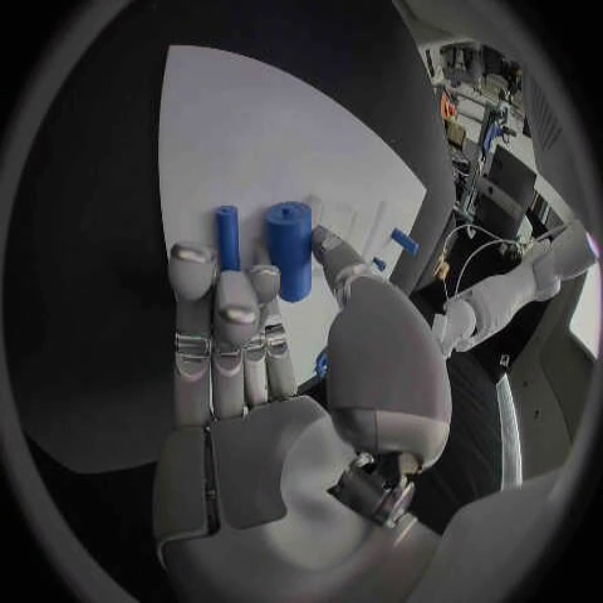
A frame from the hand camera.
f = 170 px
[INFO] more distant: the spot at (284, 187) or the spot at (176, 148): the spot at (284, 187)
[INFO] closer: the spot at (224, 187) or the thick blue cylinder at (289, 249): the spot at (224, 187)
[INFO] distance from camera to the spot at (256, 199): 10.7 cm
[INFO] the spot at (294, 344) depth from viewpoint: 24.7 cm
[INFO] the spot at (344, 172) depth value: 13.2 cm
[INFO] the spot at (186, 142) observed depth: 6.4 cm
[INFO] the thick blue cylinder at (289, 249) distance from the spot at (294, 344): 15.5 cm
